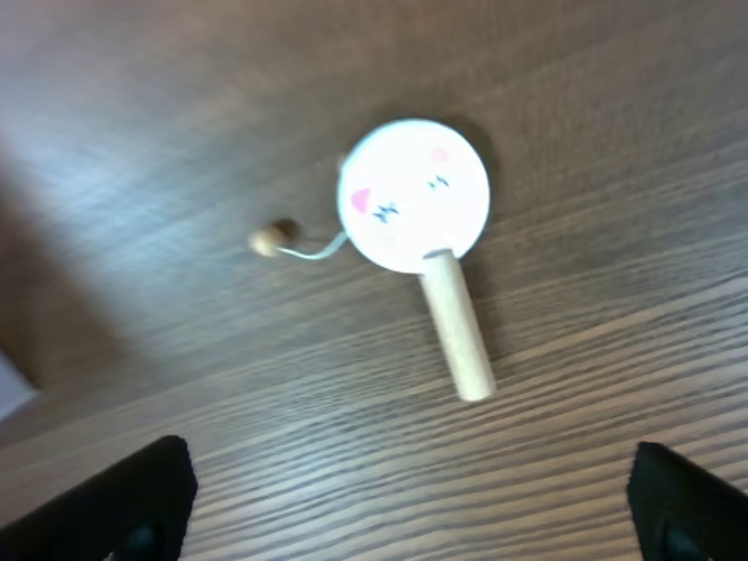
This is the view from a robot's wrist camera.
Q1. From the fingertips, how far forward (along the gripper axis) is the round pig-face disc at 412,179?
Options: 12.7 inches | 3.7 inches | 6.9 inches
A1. 3.7 inches

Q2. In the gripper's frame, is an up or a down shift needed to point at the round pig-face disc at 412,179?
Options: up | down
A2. up

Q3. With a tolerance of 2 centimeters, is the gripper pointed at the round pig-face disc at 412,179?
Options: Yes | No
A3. No

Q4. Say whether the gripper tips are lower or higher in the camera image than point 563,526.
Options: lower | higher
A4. higher

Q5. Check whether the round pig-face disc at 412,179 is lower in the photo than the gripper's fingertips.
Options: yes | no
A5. no

